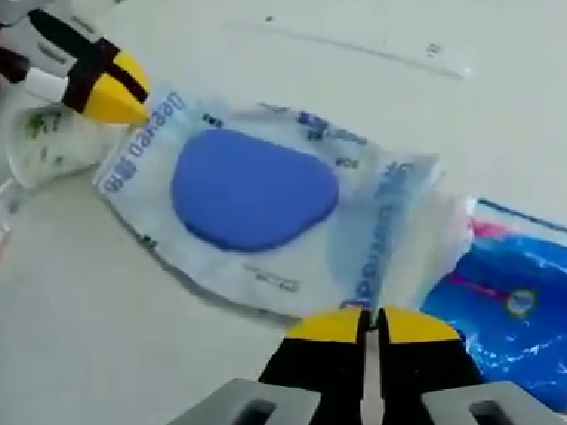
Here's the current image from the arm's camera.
<question>Say the depth of pixel [524, 157].</question>
<answer>16.9 centimeters</answer>
<question>Say the depth of the blue floral packet at [541, 322].</question>
<answer>10.7 centimeters</answer>
<question>Say the depth of pixel [327, 178].</question>
<answer>17.2 centimeters</answer>
<question>Say the depth of pixel [242, 347].</question>
<answer>14.5 centimeters</answer>
<question>Say the depth of pixel [184, 267].</question>
<answer>16.7 centimeters</answer>
<question>Say the depth of pixel [178, 249].</question>
<answer>17.3 centimeters</answer>
